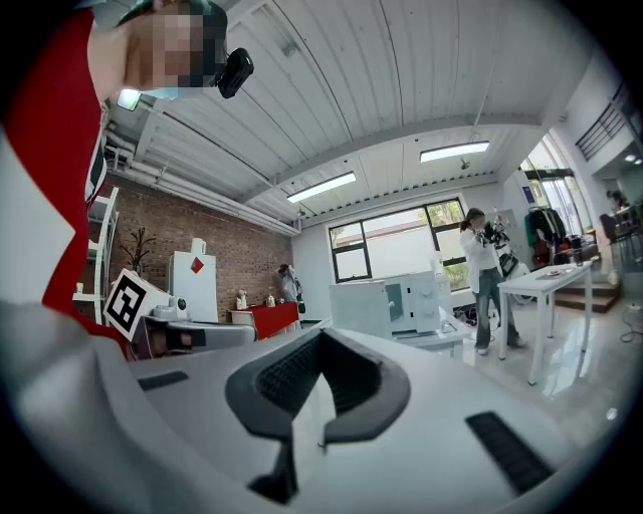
the spot at (303, 248) vs the spot at (316, 175) nearer camera ... the spot at (316, 175)
the spot at (271, 306) vs the spot at (243, 318) nearer camera ... the spot at (243, 318)
the spot at (292, 237) vs the spot at (367, 232) nearer camera ... the spot at (367, 232)
the spot at (317, 233) observed depth ... 4.1 meters
the spot at (316, 175) → the spot at (292, 237) length ... 2.2 meters
